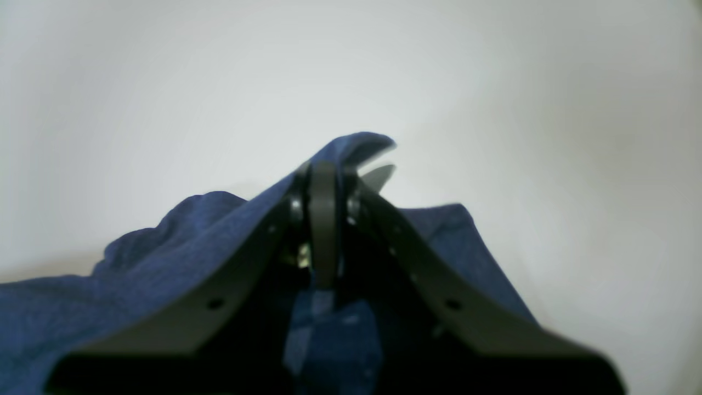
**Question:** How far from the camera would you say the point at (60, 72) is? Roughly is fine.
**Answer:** I'd say 24 centimeters.

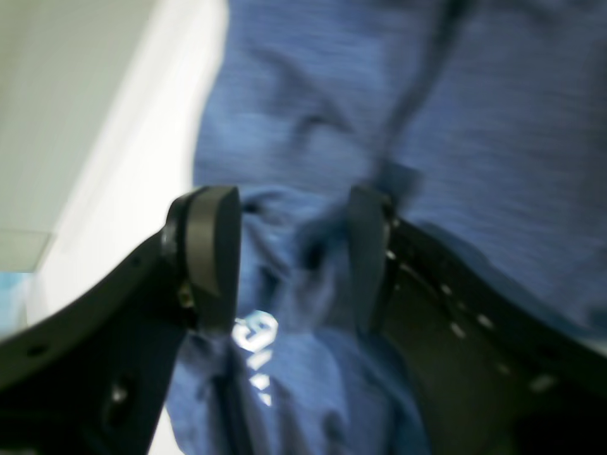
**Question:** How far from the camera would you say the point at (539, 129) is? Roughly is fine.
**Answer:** I'd say 15 centimeters.

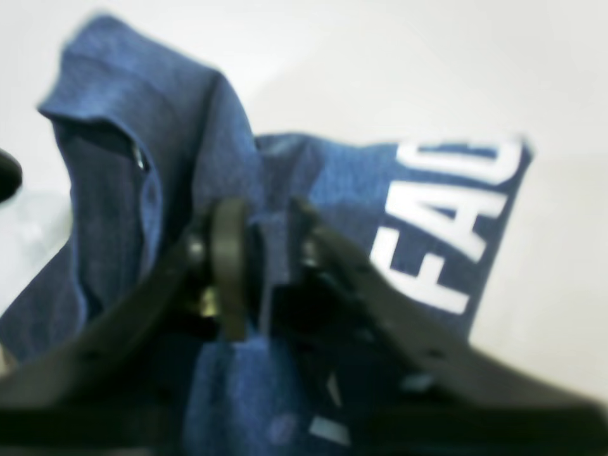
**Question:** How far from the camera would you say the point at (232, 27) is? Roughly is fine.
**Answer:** I'd say 20 centimeters.

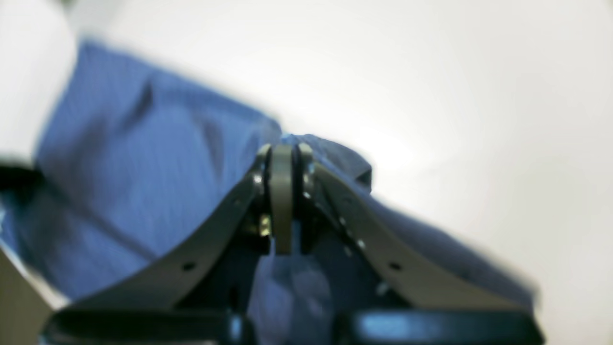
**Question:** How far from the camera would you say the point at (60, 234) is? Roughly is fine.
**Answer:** I'd say 32 centimeters.

